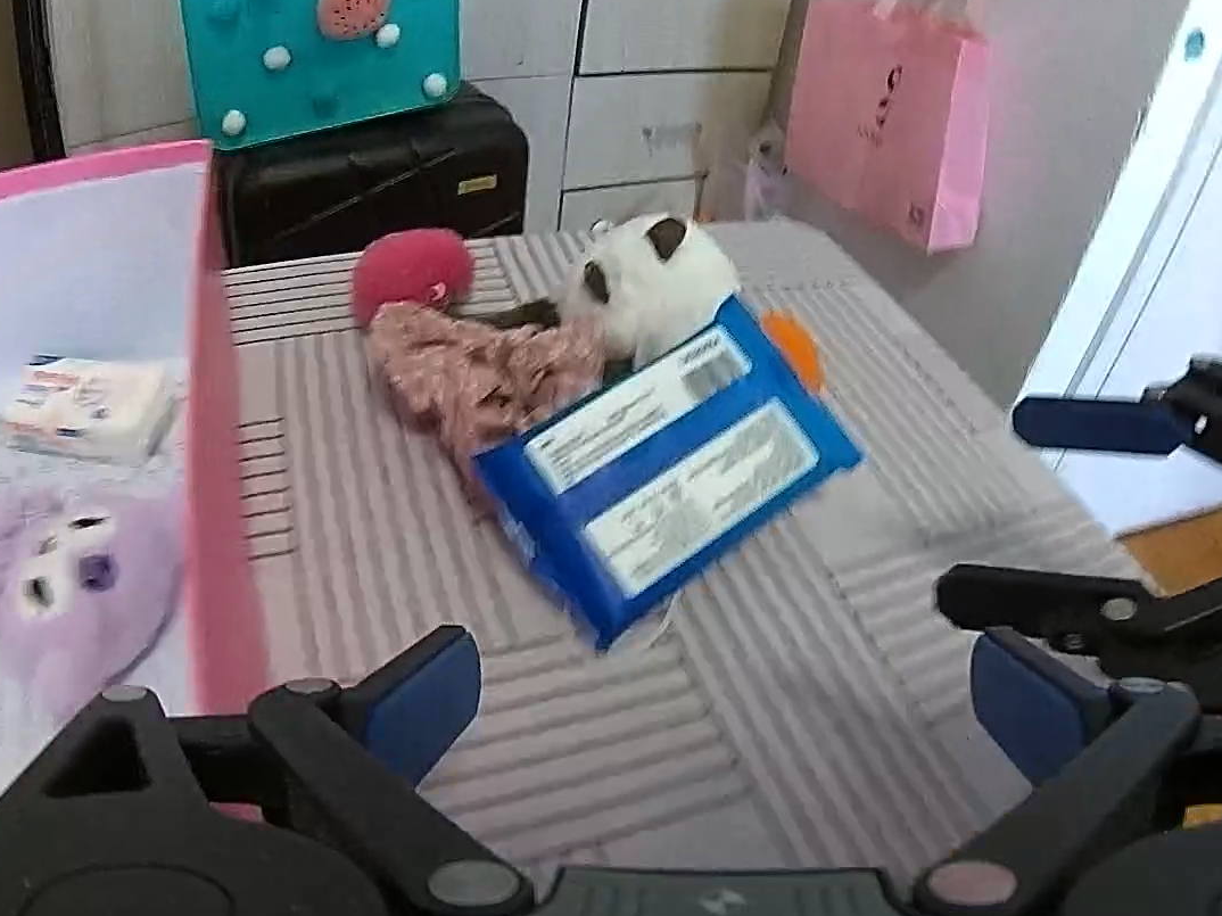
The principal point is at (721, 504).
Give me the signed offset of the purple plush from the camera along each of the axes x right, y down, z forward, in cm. [-20.5, 4.6, 20.8]
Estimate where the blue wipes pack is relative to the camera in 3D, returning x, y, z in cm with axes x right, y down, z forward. [-2.6, 1.4, 30.7]
